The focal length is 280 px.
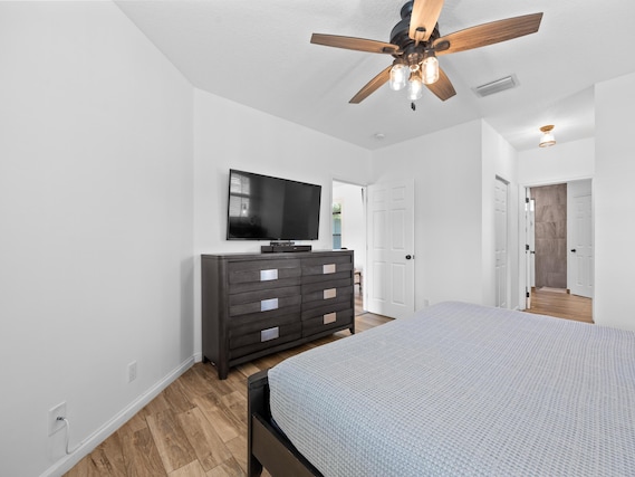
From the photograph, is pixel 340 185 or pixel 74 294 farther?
pixel 340 185

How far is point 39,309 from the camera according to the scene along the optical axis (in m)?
1.41

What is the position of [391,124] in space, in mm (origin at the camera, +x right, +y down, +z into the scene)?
(925, -1409, 3465)

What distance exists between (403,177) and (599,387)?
3.42m

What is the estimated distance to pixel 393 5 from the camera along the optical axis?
5.49 ft

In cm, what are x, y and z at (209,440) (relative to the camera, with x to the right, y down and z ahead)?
(-62, 117, 169)

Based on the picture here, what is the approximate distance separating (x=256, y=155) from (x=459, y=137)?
8.11 feet

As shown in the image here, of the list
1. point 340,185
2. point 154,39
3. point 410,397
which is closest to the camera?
point 410,397

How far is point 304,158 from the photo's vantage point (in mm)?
3622

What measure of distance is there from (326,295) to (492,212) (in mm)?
2324

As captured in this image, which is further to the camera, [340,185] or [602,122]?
[340,185]

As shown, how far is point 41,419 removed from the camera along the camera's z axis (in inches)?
55.7

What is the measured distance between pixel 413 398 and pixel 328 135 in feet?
11.6

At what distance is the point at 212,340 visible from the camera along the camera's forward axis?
8.24 ft

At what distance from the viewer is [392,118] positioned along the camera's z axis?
130 inches

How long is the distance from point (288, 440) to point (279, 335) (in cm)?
162

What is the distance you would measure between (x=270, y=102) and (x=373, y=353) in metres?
2.68

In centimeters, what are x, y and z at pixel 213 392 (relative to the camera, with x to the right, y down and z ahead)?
(-78, 118, 222)

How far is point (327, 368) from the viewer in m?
1.17

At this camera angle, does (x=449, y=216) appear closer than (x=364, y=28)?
No

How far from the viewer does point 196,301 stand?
272cm

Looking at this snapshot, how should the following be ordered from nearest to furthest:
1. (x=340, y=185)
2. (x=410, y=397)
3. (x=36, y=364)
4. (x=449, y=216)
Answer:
(x=410, y=397) < (x=36, y=364) < (x=449, y=216) < (x=340, y=185)

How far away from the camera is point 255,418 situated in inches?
49.6
